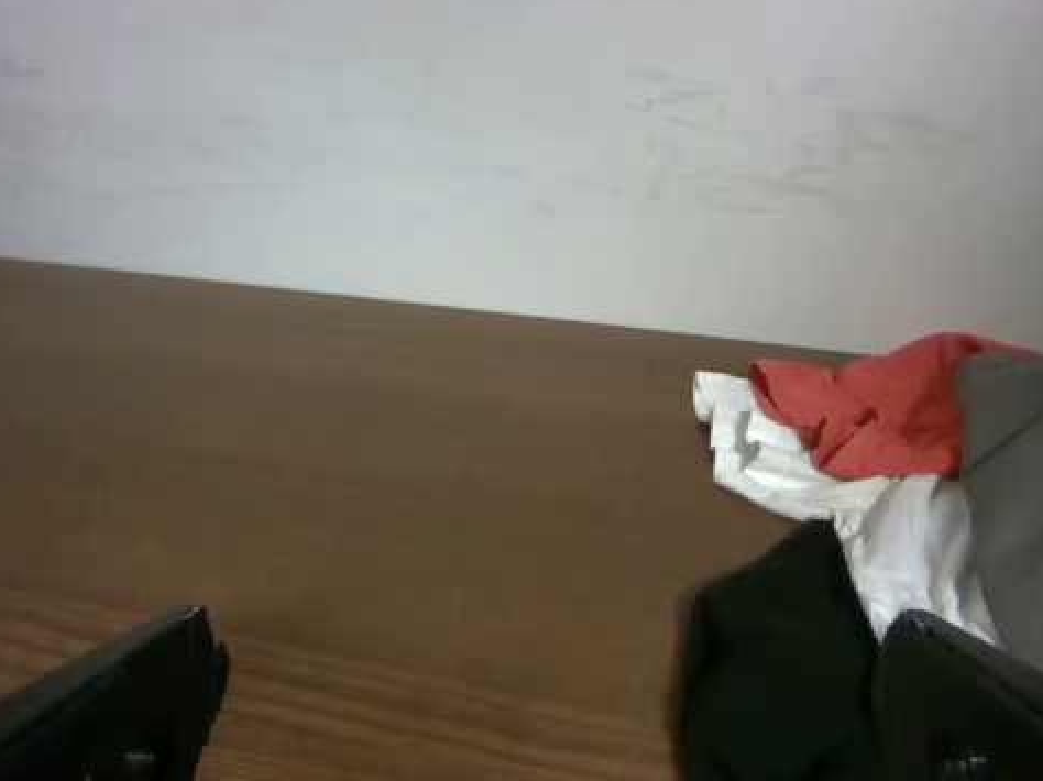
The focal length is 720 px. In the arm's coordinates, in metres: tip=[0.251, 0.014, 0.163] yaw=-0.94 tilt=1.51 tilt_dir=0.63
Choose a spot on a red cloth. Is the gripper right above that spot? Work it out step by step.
Red cloth: pixel (874, 419)
Going straight down, the gripper lands: below the picture
Gap right in the picture ≈ 0.212 m
Gap up in the picture ≈ 0.321 m
Picture right, in the arm's axes = (cos(yaw), sin(yaw)) = (cos(-0.94), sin(-0.94)) = (0.590, -0.808)
Picture up, in the arm's axes = (-sin(yaw), cos(yaw)) = (0.808, 0.590)
Move = gap right × picture right + gap up × picture up = 0.212 × (0.590, -0.808) + 0.321 × (0.808, 0.590) = (0.384, 0.018) m
Goal = tip + move = (0.251, 0.014) + (0.384, 0.018) = (0.635, 0.032) m
Length of the move = √(0.384² + 0.018²) = 0.384 m
Lined up (within 0.02 m)? 0.384 ≥ 0.02, so no
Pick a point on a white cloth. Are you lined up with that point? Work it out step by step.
White cloth: pixel (898, 518)
Going straight down, the gripper lands: below the picture
Gap right in the picture ≈ 0.193 m
Gap up in the picture ≈ 0.232 m
Picture right, in the arm's axes = (cos(yaw), sin(yaw)) = (cos(-0.94), sin(-0.94)) = (0.590, -0.808)
Picture up, in the arm's axes = (-sin(yaw), cos(yaw)) = (0.808, 0.590)
Move = gap right × picture right + gap up × picture up = 0.193 × (0.590, -0.808) + 0.232 × (0.808, 0.590) = (0.301, -0.019) m
Goal = tip + move = (0.251, 0.014) + (0.301, -0.019) = (0.552, -0.005) m
Length of the move = √(0.301² + (-0.019)²) = 0.302 m
Lined up (within 0.02 m)? 0.302 ≥ 0.02, so no
